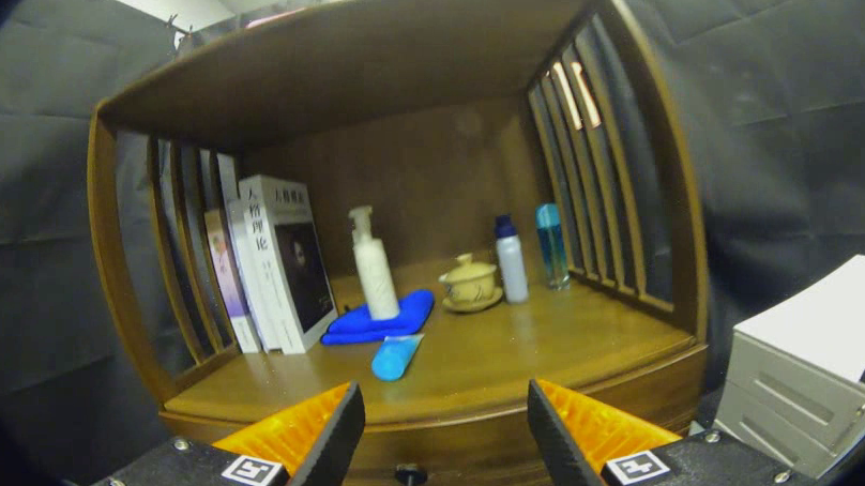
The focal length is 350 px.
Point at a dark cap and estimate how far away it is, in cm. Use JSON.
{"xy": [505, 227], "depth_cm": 46.4}
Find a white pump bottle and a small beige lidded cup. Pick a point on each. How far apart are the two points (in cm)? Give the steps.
White pump bottle: pixel (375, 268), depth ~ 47.0 cm
Small beige lidded cup: pixel (470, 281), depth ~ 45.5 cm
Offset across the image ~ 12.9 cm
Depth offset = 47.0 - 45.5 = 1.5 cm
Distance = sqrt(offset across the image**2 + depth offset**2) = sqrt(12.9**2 + 1.5**2) = 13.0 cm
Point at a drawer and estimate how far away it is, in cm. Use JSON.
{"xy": [442, 450], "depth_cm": 22.4}
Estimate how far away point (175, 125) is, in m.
0.336
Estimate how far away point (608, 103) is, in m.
0.307
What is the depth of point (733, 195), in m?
0.749
